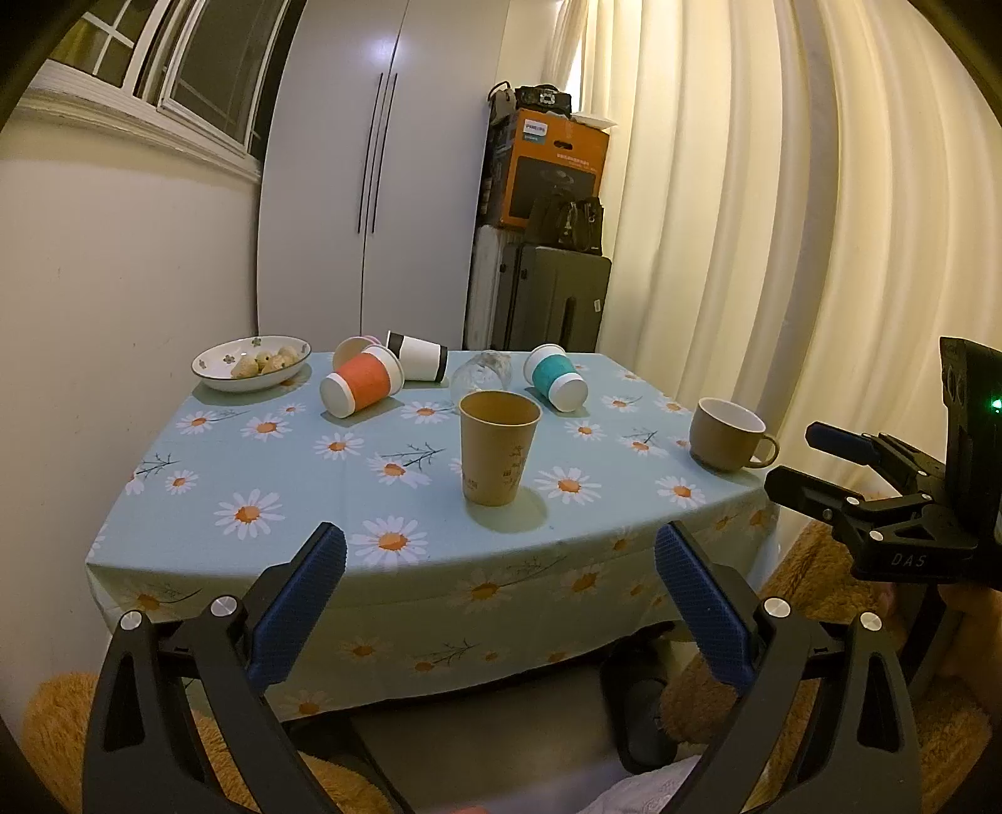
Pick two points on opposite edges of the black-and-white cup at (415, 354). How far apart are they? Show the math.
True span ≈ 6.3 cm
Endpoints: (409, 381), (419, 339)
Span in the image = sqrt((419 - 409)^2 + (381 - 339)^2) = 43 px
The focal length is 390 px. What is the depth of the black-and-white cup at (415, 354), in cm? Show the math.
Depth = focal length * true span / span in the image = 390 * 6.3 / 43 = 57.1 cm
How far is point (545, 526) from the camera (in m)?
0.324
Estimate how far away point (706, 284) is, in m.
1.041
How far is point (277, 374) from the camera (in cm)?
47.0
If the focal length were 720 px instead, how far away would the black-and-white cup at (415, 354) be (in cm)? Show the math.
Depth = focal length * true span / span in the image = 720 * 6.3 / 43 = 105.5 cm
